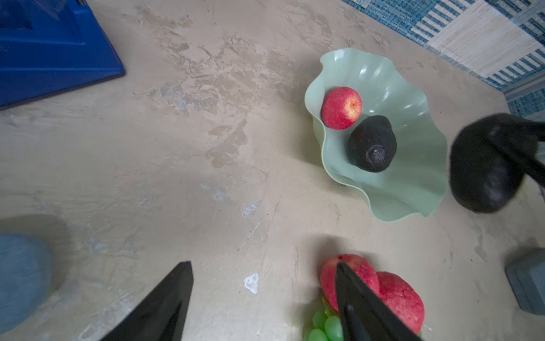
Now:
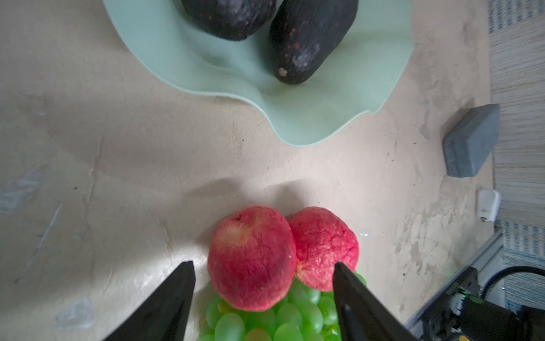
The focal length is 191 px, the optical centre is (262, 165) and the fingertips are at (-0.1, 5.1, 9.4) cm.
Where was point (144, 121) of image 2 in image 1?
[297, 191]
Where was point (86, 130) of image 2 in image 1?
[276, 190]
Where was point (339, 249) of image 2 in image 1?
[409, 299]
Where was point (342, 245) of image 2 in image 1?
[411, 297]
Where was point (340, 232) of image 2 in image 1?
[409, 289]
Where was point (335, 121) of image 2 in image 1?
[398, 214]
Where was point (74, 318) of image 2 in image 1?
[250, 283]
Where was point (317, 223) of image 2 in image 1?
[391, 278]
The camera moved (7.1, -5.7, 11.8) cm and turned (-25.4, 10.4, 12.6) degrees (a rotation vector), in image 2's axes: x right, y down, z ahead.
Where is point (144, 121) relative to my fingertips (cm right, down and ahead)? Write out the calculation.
Match in image 1: (297, 191)
Lens distortion: small
With the camera's turn undone = (297, 191) rotated by (25.4, -10.4, -12.6) degrees = (258, 100)
Parallax in x = 258 − 144 = 114 px
Pixels from centre = 258 − 262 = -4 px
Depth = (focal length × move right − pixels from centre × move ahead) ÷ parallax = (191 × 7.1 − (-4) × 11.8) ÷ 114 = (1356.1 − (-47.2)) ÷ 114 = 1403.3 ÷ 114 = 12.3 cm
Right of the camera ≈ -7.5 cm
Down from the camera ≈ -2.6 cm
From the fingertips = (right, down, depth) − fingertips = (-7.5, -2.6, 12.3) − (-0.1, 5.1, 9.4) = (-7.4, -7.7, 2.9) cm
Between the fingers? no
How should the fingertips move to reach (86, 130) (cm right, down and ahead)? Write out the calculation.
Match in image 1: (276, 190)
Lens distortion: small
With the camera's turn undone = (276, 190) rotated by (25.4, -10.4, -12.6) degrees = (236, 104)
Parallax in x = 236 − 86 = 150 px
Pixels from centre = 236 − 262 = -26 px
Depth = (focal length × move right − pixels from centre × move ahead) ÷ parallax = (191 × 7.1 − (-26) × 11.8) ÷ 150 = (1356.1 − (-306.8)) ÷ 150 = 1662.9 ÷ 150 = 11.1 cm
Right of the camera = (x − centre x) × depth ÷ focal length = (86 − 262) × 11.1 ÷ 191 = -10.2 cm
Down from the camera = (y − centre y) × depth ÷ focal length = (130 − 165) × 11.1 ÷ 191 = -2.0 cm
From the fingertips = (right, down, depth) − fingertips = (-10.2, -2.0, 11.1) − (-0.1, 5.1, 9.4) = (-10.1, -7.1, 1.7) cm
Between the fingers? no
